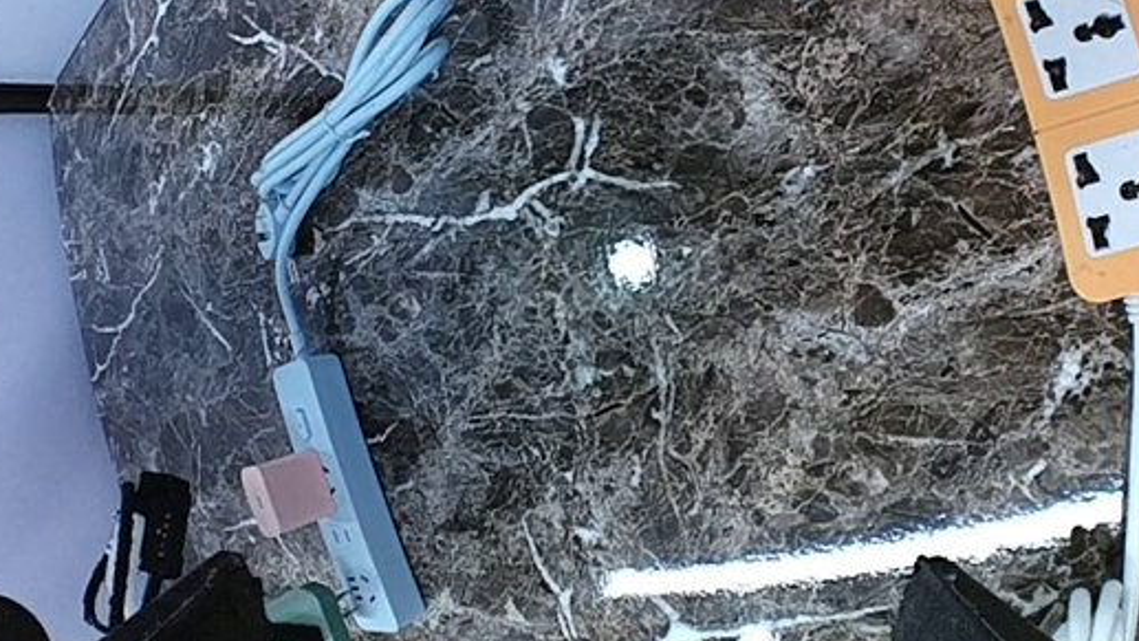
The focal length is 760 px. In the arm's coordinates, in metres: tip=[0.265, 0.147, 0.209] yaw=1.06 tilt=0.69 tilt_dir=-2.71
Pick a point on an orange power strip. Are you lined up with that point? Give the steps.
Orange power strip: at (1065, 27)
Where the gripper would land if lowered straight down: (887, 337)
Gap right in the picture ≈ 0.064 m
Gap up in the picture ≈ 0.105 m
Picture right, in the arm's axes = (cos(yaw), sin(yaw)) = (cos(1.06), sin(1.06)) = (0.489, 0.872)
Picture up, in the arm's axes = (-sin(yaw), cos(yaw)) = (-0.872, 0.489)
Move = gap right * picture right + gap up * picture up = 0.064 * (0.489, 0.872) + 0.105 * (-0.872, 0.489) = (-0.060, 0.107) m
Target = tip + move = (0.265, 0.147) + (-0.060, 0.107) = (0.205, 0.254) m
Distance to move = sqrt((-0.060)^2 + 0.107^2) = 0.123 m
Lined up (within 0.02 m)? 0.123 >= 0.02, so no
